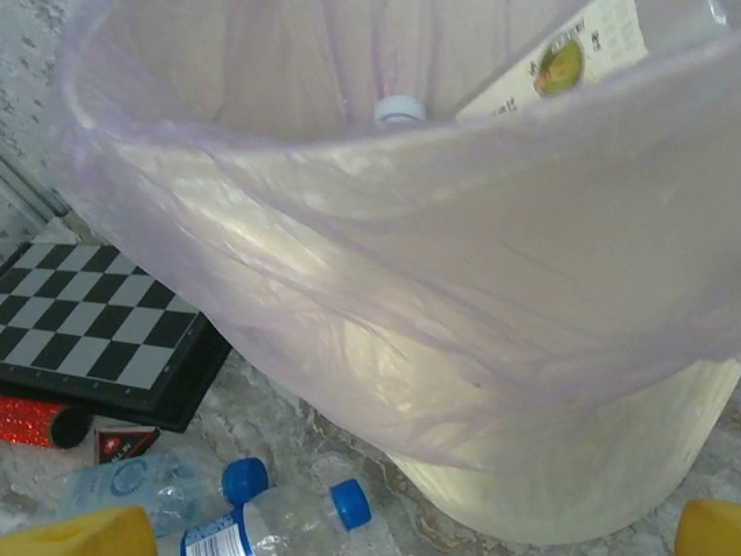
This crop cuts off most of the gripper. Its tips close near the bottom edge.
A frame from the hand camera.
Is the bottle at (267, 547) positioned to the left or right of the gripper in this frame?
left
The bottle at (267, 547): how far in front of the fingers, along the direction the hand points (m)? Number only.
0.164
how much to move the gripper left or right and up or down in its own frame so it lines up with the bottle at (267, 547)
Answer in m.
left 0.087, then down 0.183
